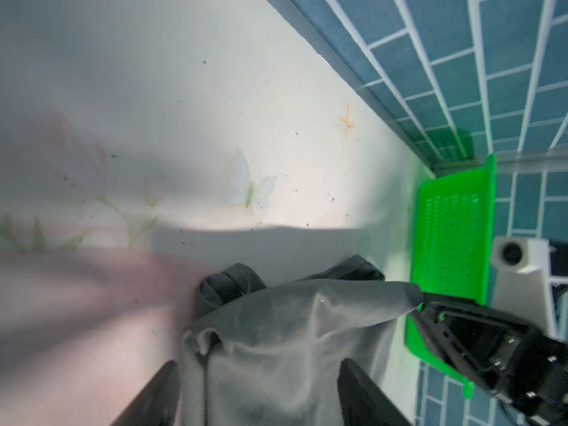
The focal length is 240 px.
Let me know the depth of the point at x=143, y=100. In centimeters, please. Close to 10.4 centimeters.
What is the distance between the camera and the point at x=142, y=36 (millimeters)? 104 millimeters, roughly.
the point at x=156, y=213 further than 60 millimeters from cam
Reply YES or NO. YES
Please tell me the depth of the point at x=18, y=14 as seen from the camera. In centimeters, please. Roughly 7.4 centimeters from the viewpoint.
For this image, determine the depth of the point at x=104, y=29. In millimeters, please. 92 millimeters or so.
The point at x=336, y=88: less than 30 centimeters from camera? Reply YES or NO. YES
